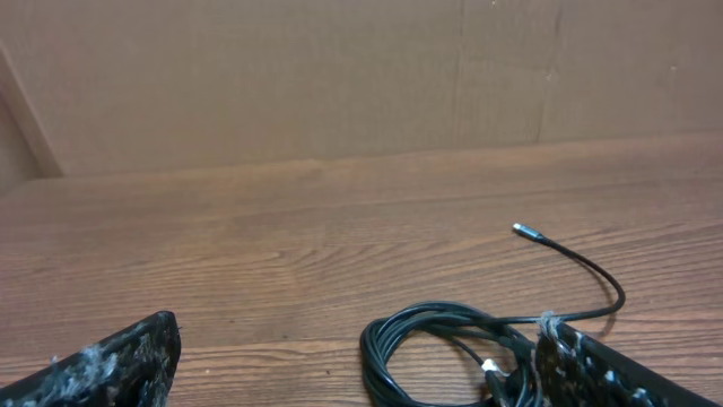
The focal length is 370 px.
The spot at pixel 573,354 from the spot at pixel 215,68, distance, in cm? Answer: 57.8
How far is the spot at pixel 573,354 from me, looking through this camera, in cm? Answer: 7.9
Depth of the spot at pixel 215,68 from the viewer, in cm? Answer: 53.8
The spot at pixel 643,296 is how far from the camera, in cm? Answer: 31.3
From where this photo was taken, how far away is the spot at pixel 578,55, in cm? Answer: 55.3
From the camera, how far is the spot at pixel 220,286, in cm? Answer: 36.0
